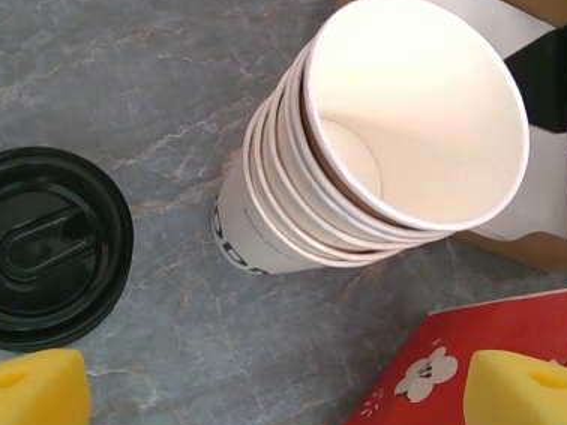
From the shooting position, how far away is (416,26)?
0.716ft

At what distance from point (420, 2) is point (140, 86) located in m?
0.202

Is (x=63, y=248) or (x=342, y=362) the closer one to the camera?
(x=63, y=248)

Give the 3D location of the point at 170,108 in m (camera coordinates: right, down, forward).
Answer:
(-0.071, -0.065, 0.361)

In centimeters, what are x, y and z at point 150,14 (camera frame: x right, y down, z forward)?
(-8.7, -12.9, 37.3)

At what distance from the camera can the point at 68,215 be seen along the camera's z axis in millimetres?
281

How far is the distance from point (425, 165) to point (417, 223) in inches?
3.12

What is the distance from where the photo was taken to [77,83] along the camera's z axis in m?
0.344

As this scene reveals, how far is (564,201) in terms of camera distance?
433 mm

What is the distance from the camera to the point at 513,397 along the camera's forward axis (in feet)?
0.264

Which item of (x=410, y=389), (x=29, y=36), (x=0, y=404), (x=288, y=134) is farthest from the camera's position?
(x=29, y=36)

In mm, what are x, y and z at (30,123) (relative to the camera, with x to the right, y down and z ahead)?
(-144, -51, 329)

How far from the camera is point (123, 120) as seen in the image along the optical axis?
0.348 meters

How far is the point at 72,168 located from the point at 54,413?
8.20 inches

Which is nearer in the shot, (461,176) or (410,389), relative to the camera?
(461,176)

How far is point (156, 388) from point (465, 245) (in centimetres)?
22.6

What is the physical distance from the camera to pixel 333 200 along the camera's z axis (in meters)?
0.197

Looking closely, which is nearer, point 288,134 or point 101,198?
point 288,134

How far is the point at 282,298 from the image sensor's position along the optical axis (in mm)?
356

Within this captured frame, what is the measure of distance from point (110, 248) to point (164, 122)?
0.358ft

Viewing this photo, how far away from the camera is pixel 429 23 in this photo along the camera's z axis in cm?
21.7

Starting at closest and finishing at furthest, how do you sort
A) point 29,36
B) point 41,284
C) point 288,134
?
point 288,134
point 41,284
point 29,36

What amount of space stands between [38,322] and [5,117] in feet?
0.432
